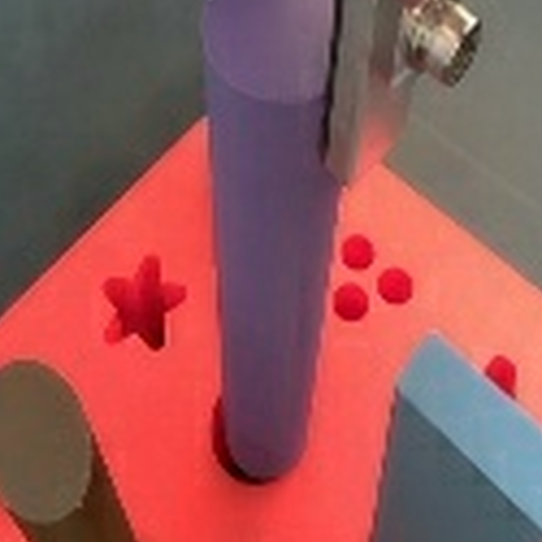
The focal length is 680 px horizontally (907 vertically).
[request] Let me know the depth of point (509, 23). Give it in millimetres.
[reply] 438
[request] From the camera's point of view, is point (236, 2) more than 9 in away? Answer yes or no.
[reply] no
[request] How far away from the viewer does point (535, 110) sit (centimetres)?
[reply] 40.3
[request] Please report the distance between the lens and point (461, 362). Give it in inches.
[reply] 6.3
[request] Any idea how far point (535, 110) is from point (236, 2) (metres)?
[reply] 0.315
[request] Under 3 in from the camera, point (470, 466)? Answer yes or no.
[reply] no
